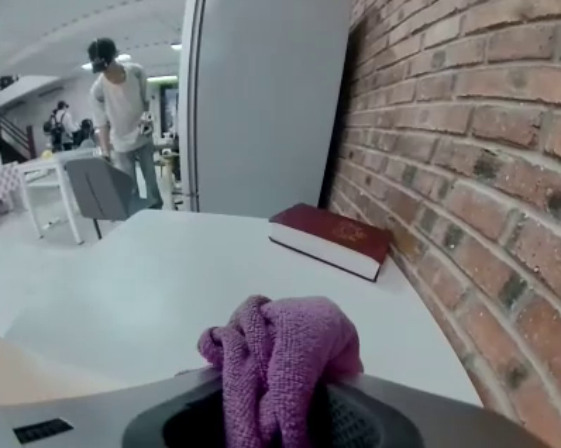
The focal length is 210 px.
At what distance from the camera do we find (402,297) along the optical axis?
31.3 centimetres

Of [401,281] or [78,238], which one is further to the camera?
[78,238]

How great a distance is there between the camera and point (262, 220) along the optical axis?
518 millimetres

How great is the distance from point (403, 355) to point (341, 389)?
8.63 inches

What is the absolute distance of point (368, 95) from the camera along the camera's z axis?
632 millimetres

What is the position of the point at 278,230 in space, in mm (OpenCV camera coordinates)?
(-4, 12, 412)

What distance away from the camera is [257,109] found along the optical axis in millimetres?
736

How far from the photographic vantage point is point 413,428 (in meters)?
0.04

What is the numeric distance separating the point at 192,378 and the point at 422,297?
0.38 meters

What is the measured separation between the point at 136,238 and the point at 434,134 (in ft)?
1.98

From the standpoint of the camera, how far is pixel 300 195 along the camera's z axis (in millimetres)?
876

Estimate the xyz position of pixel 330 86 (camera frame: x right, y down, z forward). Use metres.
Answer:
(0.178, -0.497, 0.711)

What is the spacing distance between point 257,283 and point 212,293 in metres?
0.07

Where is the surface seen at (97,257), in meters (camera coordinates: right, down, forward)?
(-0.325, 0.048, 0.305)

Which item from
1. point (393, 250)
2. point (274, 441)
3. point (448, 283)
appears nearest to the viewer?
point (274, 441)

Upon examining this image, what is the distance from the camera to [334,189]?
89.3cm

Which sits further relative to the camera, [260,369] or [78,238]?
[78,238]

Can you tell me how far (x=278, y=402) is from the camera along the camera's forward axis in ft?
0.19

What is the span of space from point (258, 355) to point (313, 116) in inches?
32.44

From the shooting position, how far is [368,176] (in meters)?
0.61

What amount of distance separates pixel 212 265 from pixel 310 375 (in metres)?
0.29

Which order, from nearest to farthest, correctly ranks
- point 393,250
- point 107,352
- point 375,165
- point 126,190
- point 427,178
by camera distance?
point 107,352
point 427,178
point 393,250
point 375,165
point 126,190

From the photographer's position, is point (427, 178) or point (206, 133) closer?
point (427, 178)
